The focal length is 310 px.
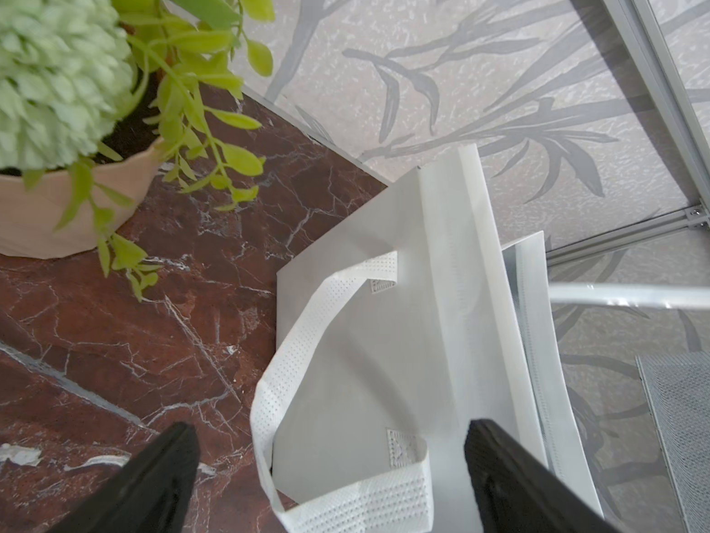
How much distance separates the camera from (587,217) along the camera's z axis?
76.2 centimetres

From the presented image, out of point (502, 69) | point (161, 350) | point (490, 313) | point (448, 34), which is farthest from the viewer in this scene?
point (502, 69)

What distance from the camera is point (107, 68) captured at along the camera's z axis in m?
0.08

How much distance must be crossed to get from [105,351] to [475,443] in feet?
1.08

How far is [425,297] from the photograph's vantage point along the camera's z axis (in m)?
0.20

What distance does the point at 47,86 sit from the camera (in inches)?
2.85

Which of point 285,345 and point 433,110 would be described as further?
point 433,110

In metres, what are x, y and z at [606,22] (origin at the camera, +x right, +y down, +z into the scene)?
(0.322, -0.295, 0.418)

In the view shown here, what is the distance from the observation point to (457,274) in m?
0.19

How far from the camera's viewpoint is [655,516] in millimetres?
627

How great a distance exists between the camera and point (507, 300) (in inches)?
6.60

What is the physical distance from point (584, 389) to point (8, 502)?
977 mm

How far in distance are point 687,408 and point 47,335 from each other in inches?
37.79

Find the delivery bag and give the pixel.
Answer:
(368, 322)

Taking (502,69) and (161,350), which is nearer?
(161,350)

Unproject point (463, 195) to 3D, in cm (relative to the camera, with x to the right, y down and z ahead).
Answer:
(6.4, -4.0, 18.8)

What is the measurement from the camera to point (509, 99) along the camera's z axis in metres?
0.52

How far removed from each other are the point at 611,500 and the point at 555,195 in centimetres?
60.2
